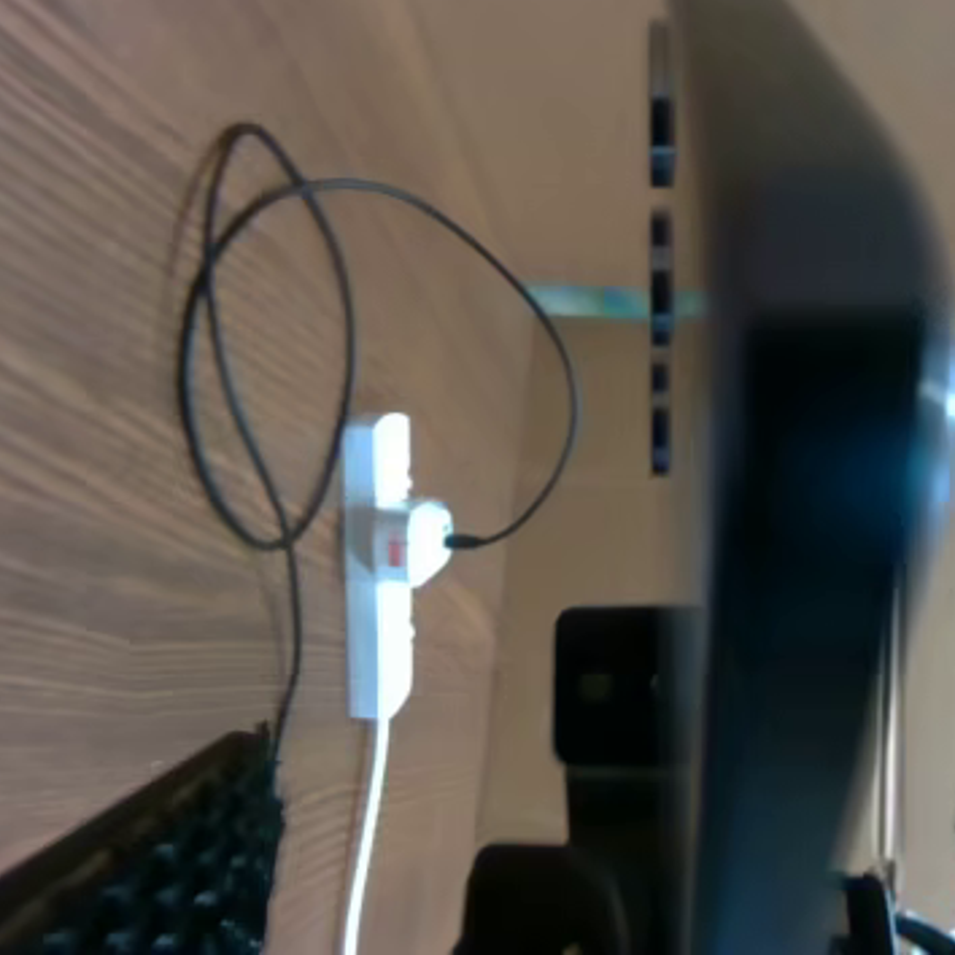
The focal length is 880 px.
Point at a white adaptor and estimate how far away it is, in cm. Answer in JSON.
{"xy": [397, 527], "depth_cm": 54.1}
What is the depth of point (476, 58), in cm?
67.5
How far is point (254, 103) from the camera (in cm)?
42.4
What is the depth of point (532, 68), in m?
0.681
